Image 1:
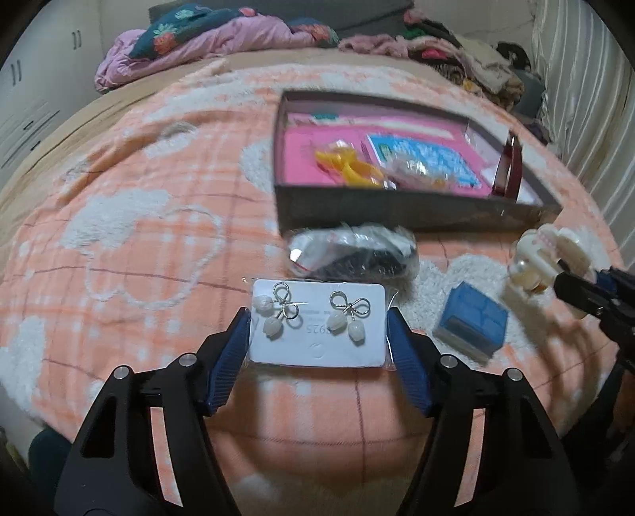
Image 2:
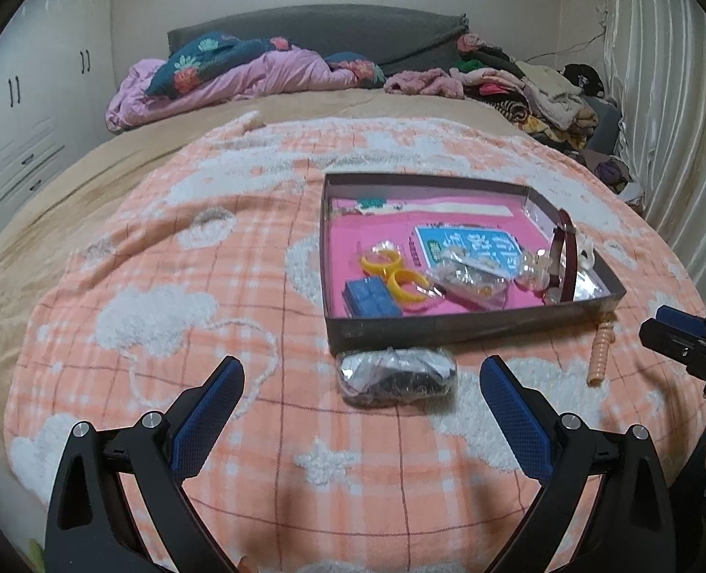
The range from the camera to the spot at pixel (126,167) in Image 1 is 0.221 m.
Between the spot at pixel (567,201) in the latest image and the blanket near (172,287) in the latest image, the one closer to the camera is the blanket near (172,287) in the latest image.
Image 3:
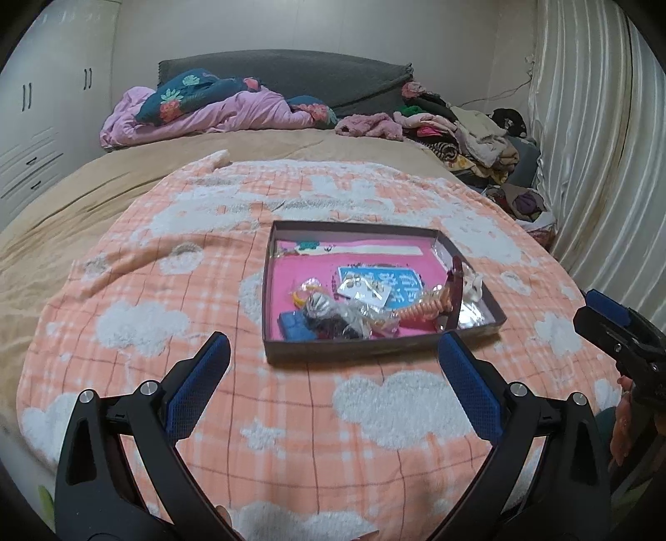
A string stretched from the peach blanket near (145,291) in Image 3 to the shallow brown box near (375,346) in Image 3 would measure 0.311 m.
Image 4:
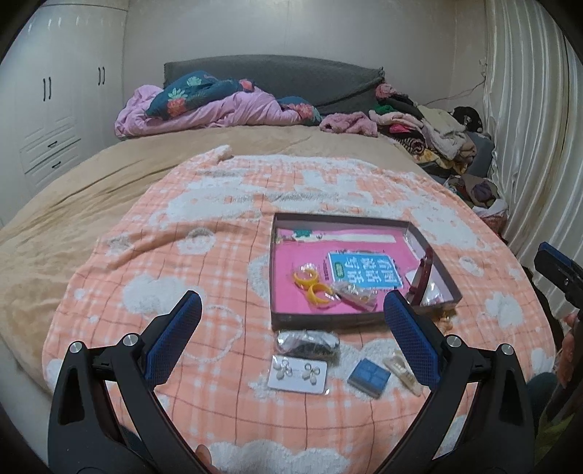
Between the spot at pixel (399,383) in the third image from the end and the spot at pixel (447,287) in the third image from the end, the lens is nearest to the spot at pixel (399,383) in the third image from the end.
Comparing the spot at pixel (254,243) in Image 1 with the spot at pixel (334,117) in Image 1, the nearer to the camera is the spot at pixel (254,243) in Image 1.
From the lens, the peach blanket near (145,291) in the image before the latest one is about 0.289 m away.
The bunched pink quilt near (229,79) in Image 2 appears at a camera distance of 1.041 m.
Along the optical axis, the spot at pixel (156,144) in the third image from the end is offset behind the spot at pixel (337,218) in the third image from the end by 0.367 m.
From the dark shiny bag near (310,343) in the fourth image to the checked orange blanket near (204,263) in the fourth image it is 0.218 m.
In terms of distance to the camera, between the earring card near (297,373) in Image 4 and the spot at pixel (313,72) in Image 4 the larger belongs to the spot at pixel (313,72) in Image 4.
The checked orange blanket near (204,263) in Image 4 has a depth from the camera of 0.354 m.
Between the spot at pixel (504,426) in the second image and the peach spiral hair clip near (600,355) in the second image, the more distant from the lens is the peach spiral hair clip near (600,355) in the second image.
